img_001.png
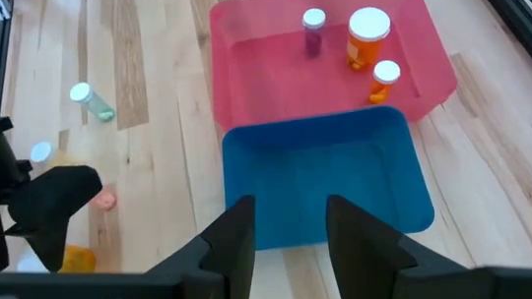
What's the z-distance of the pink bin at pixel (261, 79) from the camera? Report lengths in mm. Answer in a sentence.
The pink bin at pixel (261, 79) sits 450mm from the camera.

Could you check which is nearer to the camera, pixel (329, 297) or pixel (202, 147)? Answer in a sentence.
From the camera's viewpoint, the closer of pixel (329, 297) and pixel (202, 147) is pixel (329, 297).

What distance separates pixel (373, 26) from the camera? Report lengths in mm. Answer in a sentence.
From the lens, pixel (373, 26) is about 371mm away.

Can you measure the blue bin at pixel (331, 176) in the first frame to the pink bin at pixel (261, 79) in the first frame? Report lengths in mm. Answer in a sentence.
Between the blue bin at pixel (331, 176) in the first frame and the pink bin at pixel (261, 79) in the first frame, the distance is 172mm.

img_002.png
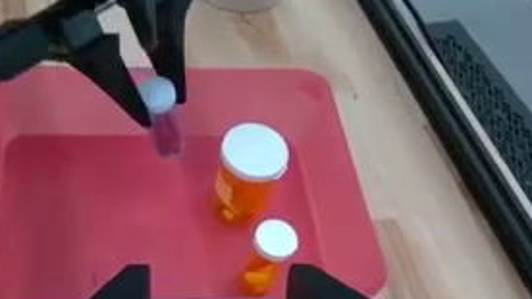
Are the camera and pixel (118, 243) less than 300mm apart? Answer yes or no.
no

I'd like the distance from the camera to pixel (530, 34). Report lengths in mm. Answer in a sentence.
By my estimate, pixel (530, 34) is 2414mm from the camera.

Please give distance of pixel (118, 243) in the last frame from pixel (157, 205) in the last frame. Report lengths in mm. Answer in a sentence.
Pixel (157, 205) in the last frame lies at a distance from pixel (118, 243) in the last frame of about 46mm.

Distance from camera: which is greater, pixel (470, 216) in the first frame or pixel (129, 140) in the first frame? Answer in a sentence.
For pixel (470, 216) in the first frame versus pixel (129, 140) in the first frame, the deeper object is pixel (129, 140) in the first frame.

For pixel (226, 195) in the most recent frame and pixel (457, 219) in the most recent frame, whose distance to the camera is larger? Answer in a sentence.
In terms of distance to the camera, between pixel (226, 195) in the most recent frame and pixel (457, 219) in the most recent frame the larger belongs to pixel (457, 219) in the most recent frame.

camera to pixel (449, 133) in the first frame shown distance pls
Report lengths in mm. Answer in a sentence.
The camera depth at pixel (449, 133) in the first frame shown is 378mm.

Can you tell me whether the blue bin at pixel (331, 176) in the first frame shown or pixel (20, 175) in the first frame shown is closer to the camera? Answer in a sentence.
Comparing the blue bin at pixel (331, 176) in the first frame shown with pixel (20, 175) in the first frame shown, the nearer to the camera is pixel (20, 175) in the first frame shown.

